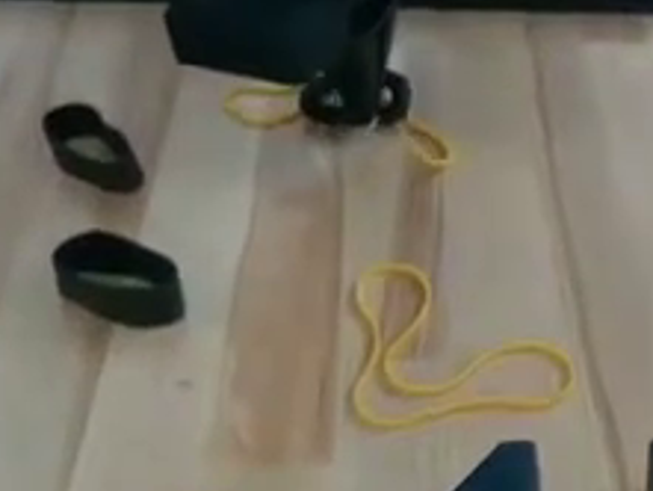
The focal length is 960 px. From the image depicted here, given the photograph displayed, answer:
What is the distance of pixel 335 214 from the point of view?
0.441 meters

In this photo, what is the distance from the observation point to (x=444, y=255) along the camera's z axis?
1.365 ft

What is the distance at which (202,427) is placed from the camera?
1.163 feet

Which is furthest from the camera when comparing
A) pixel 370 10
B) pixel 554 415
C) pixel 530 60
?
pixel 530 60

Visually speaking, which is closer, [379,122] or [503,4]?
[379,122]

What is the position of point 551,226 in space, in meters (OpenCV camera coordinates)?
(0.101, -0.009, 0.428)

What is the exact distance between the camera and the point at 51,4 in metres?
0.595

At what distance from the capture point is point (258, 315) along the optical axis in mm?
396

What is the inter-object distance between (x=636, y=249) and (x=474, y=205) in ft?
0.253

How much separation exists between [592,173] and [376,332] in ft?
0.480

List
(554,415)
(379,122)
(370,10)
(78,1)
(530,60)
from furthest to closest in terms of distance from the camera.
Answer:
(78,1) > (530,60) > (379,122) > (370,10) > (554,415)

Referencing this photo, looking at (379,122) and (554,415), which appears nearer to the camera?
(554,415)

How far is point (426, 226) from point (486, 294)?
50 millimetres

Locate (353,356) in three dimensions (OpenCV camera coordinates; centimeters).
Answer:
(1.1, 4.3, 37.6)

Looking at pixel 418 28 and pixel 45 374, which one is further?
pixel 418 28

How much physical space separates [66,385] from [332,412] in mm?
98

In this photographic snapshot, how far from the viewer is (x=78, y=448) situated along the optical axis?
1.153ft

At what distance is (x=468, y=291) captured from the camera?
399 millimetres

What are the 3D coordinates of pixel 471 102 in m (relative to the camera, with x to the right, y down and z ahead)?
(0.076, -0.075, 0.506)

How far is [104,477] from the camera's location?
0.341 m

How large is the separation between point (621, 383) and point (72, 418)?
0.201 metres

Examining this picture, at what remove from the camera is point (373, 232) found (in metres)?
0.430

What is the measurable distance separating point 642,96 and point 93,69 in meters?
0.288
